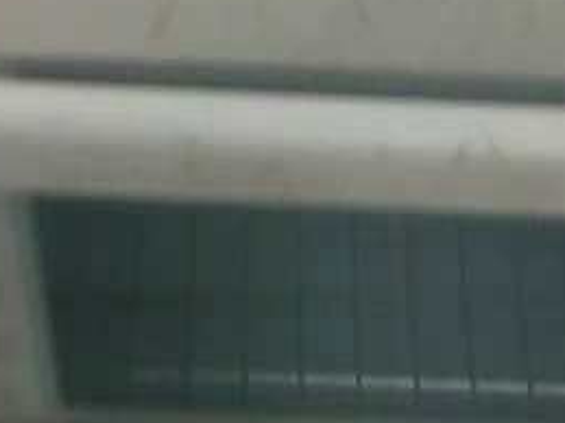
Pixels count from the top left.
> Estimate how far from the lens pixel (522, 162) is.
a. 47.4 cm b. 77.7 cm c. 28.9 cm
c
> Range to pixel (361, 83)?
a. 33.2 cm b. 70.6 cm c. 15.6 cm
a
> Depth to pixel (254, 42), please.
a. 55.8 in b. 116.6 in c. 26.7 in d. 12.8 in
d
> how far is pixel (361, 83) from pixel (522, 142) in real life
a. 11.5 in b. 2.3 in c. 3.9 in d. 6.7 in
b
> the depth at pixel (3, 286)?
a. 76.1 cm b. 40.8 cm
b
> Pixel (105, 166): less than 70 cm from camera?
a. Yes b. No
a
